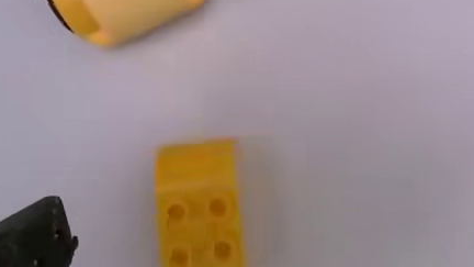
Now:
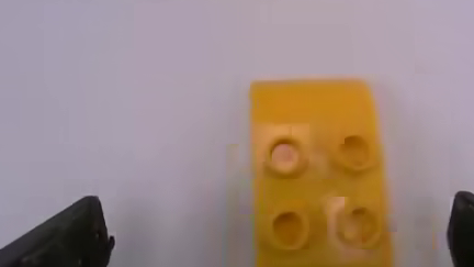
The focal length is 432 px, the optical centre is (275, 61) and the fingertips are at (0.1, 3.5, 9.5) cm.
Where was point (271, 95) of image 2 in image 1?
[168, 161]
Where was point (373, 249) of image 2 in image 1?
out of view
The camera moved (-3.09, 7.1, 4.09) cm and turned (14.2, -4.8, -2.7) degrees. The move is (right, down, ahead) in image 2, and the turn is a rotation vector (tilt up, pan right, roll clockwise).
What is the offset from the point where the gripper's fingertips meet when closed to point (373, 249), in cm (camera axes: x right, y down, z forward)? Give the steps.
Match in image 1: out of view, so can't triangulate
Estimated depth ~ 9.2 cm
Right of the camera = (x - centre x) * depth / focal length = (373 - 275) * 9.2 / 432 = 2.1 cm
Down from the camera = (y - centre y) * depth / focal length = (249 - 61) * 9.2 / 432 = 4.0 cm
From the fingertips = (right, down, depth) - fingertips = (2.1, 4.0, 9.2) - (0.1, 3.5, 9.5) = (2.0, 0.5, -0.3) cm
Between the fingers? maybe
